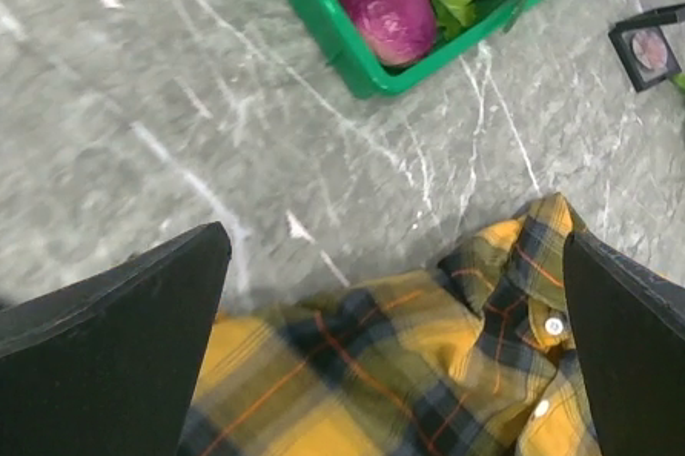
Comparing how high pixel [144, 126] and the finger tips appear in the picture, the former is higher.
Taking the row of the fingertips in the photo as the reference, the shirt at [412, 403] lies below it.
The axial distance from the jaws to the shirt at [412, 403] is 5cm.
